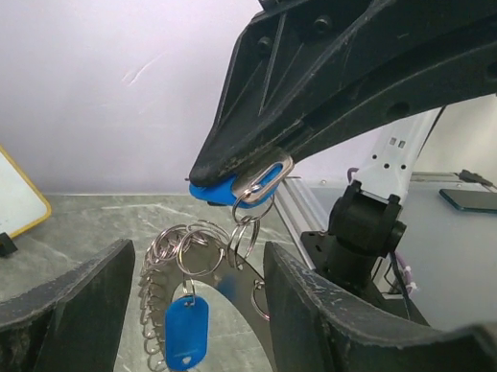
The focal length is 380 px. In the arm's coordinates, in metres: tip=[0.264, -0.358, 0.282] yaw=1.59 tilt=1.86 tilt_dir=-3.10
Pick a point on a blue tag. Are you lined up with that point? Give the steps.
Blue tag: pixel (186, 319)
Where the gripper would land if lowered vertically: (209, 305)
Error right in the picture ≈ -0.009 m
Error up in the picture ≈ -0.007 m
Picture right, in the arm's axes = (cos(yaw), sin(yaw)) = (cos(1.59), sin(1.59)) = (-0.019, 1.000)
Picture up, in the arm's axes = (-sin(yaw), cos(yaw)) = (-1.000, -0.019)
Move = error right * picture right + error up * picture up = -0.009 * (-0.019, 1.000) + (-0.007) * (-1.000, -0.019) = (0.007, -0.009) m
Target = tip + move = (0.264, -0.358) + (0.007, -0.009) = (0.271, -0.367) m
Distance to move = sqrt(0.007^2 + (-0.009)^2) = 0.011 m
Lined up (within 0.02 m)? 0.011 < 0.02, so yes
